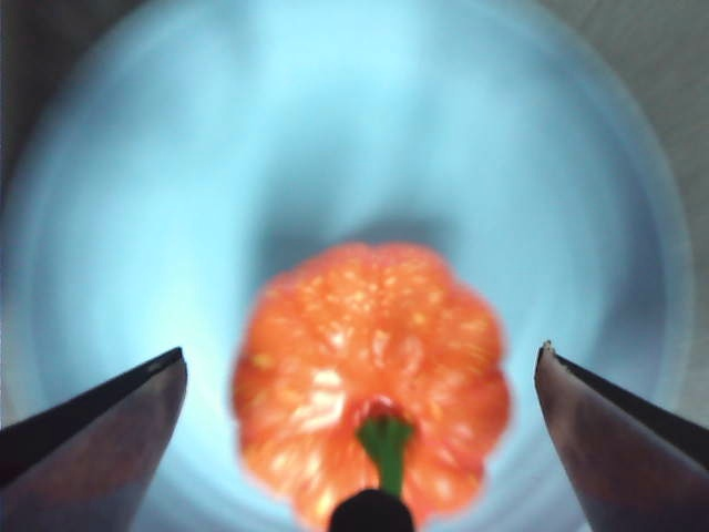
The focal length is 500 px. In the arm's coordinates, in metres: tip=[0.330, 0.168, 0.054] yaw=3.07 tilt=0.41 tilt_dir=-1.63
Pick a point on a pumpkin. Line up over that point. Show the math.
Pumpkin: at (371, 378)
Spot straight below the gripper: (363, 360)
Error right in the image ≈ 0.002 m
Error up in the image ≈ -0.004 m
Image right, in the arm's axes = (cos(yaw), sin(yaw)) = (cos(3.07), sin(3.07)) = (-0.997, 0.072)
Image up, in the arm's axes = (-sin(yaw), cos(yaw)) = (-0.072, -0.997)
Move = error right * image right + error up * image up = 0.002 * (-0.997, 0.072) + (-0.004) * (-0.072, -0.997) = (-0.002, 0.004) m
Target = tip + move = (0.330, 0.168) + (-0.002, 0.004) = (0.328, 0.172) m
Length of the move = sqrt((-0.002)^2 + 0.004^2) = 0.004 m
Lined up before moving (within 0.02 m)? 0.004 < 0.02, so yes
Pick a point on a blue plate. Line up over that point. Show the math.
Blue plate: at (332, 144)
Spot straight below the gripper: (363, 360)
Error right in the image ≈ -0.012 m
Error up in the image ≈ 0.070 m
Image right, in the arm's axes = (cos(yaw), sin(yaw)) = (cos(3.07), sin(3.07)) = (-0.997, 0.072)
Image up, in the arm's axes = (-sin(yaw), cos(yaw)) = (-0.072, -0.997)
Move = error right * image right + error up * image up = -0.012 * (-0.997, 0.072) + 0.070 * (-0.072, -0.997) = (0.007, -0.071) m
Target = tip + move = (0.330, 0.168) + (0.007, -0.071) = (0.337, 0.097) m
Length of the move = sqrt(0.007^2 + (-0.071)^2) = 0.071 m
Lined up before moving (within 0.02 m)? 0.071 >= 0.02, so no
